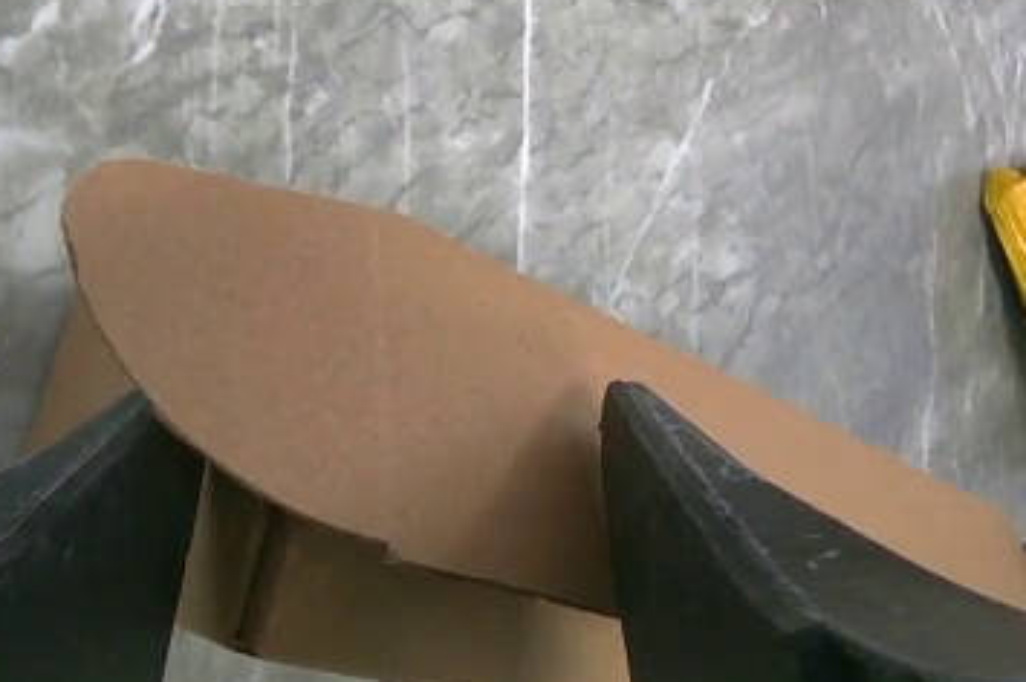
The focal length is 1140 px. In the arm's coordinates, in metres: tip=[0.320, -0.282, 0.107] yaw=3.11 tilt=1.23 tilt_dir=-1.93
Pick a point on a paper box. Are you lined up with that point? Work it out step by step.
Paper box: pixel (385, 397)
Going straight down, the gripper lands at: (399, 401)
Offset right in the image ~ -0.006 m
Offset up in the image ~ 0.000 m
Image right, in the arm's axes = (cos(yaw), sin(yaw)) = (cos(3.11), sin(3.11)) = (-1.000, 0.032)
Image up, in the arm's axes = (-sin(yaw), cos(yaw)) = (-0.032, -1.000)
Move = offset right * image right + offset up * image up = -0.006 * (-1.000, 0.032) + 0.000 * (-0.032, -1.000) = (0.006, 0.000) m
Goal = tip + move = (0.320, -0.282) + (0.006, 0.000) = (0.326, -0.282) m
Distance to move = sqrt(0.006**2 + 0.000**2) = 0.006 m
Lined up (within 0.02 m)? 0.006 < 0.02, so yes
